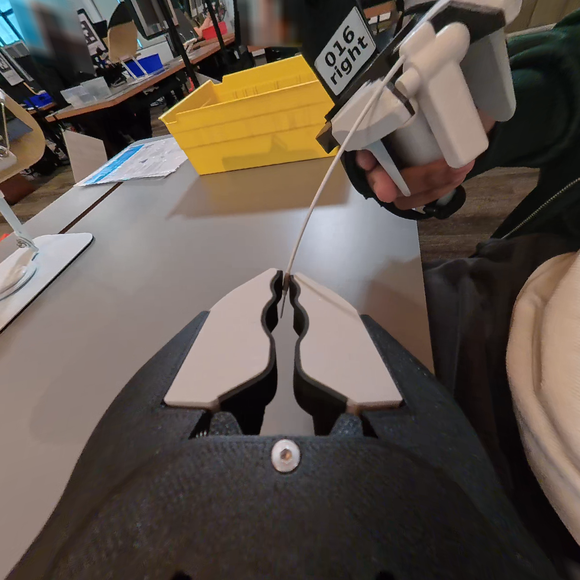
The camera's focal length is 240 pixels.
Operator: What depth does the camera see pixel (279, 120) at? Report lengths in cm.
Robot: 36.2 cm
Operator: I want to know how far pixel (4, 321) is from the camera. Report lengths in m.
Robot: 0.310 m
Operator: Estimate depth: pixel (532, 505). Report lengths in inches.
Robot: 6.7 in
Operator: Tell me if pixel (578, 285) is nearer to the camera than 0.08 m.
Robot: No
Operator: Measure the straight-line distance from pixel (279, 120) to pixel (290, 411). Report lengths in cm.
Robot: 38.8 cm
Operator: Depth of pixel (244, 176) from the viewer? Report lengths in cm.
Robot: 42.6 cm
